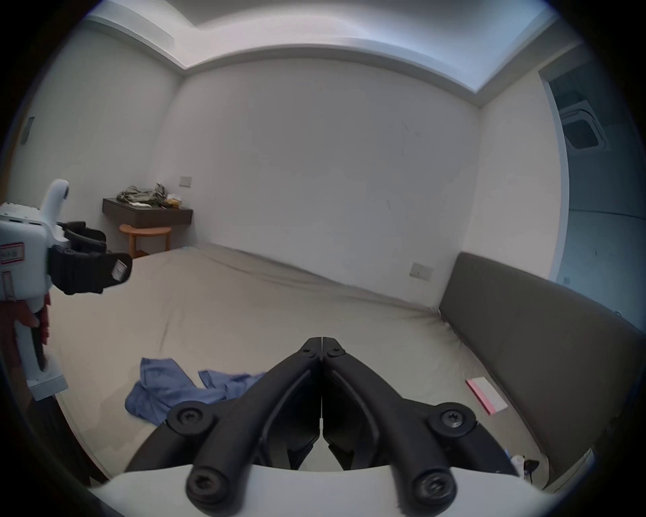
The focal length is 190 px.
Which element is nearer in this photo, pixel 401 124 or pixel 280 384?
pixel 280 384

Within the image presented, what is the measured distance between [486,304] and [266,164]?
5.759 feet

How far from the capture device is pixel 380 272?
137.3 cm

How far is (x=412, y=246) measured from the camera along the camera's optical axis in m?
1.309

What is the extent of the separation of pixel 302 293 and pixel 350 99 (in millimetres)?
1482

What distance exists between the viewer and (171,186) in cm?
145.2

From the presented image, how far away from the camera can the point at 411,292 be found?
1369 millimetres

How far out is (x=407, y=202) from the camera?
1.257 m

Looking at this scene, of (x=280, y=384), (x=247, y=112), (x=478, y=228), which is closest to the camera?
(x=280, y=384)

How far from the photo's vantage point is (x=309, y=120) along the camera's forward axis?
3.994 ft

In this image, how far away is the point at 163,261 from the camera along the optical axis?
2.899 ft

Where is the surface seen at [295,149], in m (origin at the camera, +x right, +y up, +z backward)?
(-0.205, 0.824, -1.277)

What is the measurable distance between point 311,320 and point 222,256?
85.8 cm

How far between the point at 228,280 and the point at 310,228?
2.246 ft

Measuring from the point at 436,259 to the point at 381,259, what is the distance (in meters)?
0.446

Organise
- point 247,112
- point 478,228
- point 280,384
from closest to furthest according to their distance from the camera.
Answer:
1. point 280,384
2. point 478,228
3. point 247,112

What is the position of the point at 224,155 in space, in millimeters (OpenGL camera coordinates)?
(-841, 887, -1342)

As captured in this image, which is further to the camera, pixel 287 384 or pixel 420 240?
pixel 420 240

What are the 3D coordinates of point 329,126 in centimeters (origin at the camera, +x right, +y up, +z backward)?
(4.6, 99.8, -121.2)

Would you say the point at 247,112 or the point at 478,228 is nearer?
the point at 478,228

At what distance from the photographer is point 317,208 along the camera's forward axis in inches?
52.97

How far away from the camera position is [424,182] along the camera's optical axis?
121.0cm

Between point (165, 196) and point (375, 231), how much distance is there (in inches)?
81.91
